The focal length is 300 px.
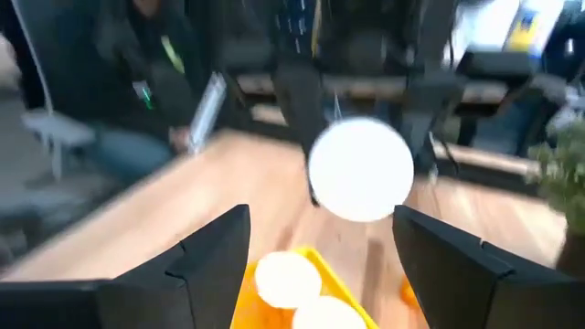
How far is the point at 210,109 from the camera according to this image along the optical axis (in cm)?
55.9

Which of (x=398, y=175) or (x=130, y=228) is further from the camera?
(x=130, y=228)

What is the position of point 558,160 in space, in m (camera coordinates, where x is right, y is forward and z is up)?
(0.254, 0.289, 0.005)

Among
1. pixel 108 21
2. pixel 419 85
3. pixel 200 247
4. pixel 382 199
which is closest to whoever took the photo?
pixel 200 247

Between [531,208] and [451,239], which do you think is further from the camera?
[531,208]

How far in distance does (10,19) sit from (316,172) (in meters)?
0.809

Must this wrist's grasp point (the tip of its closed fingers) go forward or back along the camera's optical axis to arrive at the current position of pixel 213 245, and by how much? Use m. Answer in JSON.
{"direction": "back", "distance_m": 0.035}

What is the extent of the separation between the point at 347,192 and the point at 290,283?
112 millimetres

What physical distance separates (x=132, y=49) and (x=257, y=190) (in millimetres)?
474

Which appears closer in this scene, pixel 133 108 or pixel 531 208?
pixel 531 208

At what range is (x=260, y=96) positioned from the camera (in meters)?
0.216

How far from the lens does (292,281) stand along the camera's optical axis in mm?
211

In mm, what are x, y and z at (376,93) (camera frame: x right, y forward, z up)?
(51, 194, 47)

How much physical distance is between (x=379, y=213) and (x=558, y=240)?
44.1 cm

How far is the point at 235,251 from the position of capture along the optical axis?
87 millimetres

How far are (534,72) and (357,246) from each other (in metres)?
0.251

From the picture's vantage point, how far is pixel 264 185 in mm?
448

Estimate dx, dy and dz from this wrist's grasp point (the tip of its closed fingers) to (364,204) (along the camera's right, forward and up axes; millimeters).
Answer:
(17, 17, 2)

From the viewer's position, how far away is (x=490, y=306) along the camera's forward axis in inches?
2.38

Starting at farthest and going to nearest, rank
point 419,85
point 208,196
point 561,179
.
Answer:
1. point 208,196
2. point 561,179
3. point 419,85

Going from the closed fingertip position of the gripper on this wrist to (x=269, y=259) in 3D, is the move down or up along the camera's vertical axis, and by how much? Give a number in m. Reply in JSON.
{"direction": "down", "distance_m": 0.053}

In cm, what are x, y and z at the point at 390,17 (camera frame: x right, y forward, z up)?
(5.2, 16.6, 8.3)

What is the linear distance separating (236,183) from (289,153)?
14.7cm

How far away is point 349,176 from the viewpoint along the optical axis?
12.9 centimetres

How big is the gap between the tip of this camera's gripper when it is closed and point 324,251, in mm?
243

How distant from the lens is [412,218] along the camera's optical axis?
92 millimetres

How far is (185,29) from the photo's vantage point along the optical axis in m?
0.652
